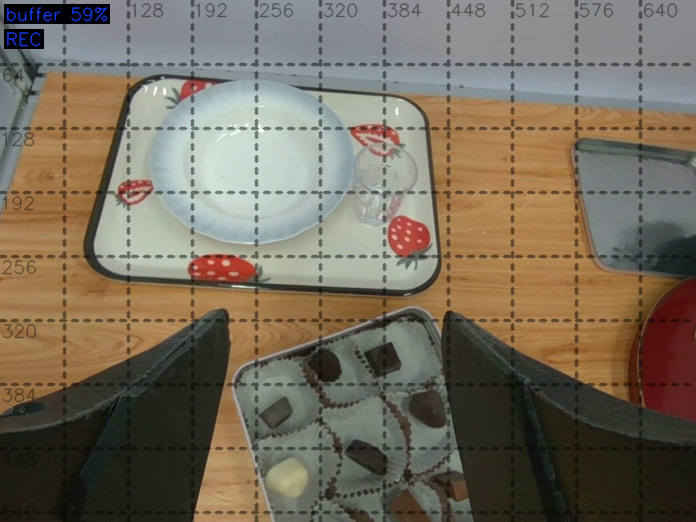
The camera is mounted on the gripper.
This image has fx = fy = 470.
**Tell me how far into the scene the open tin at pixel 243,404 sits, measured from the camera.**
around 395 mm

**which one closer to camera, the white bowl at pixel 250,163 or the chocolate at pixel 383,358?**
the chocolate

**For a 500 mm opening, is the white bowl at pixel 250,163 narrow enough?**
yep

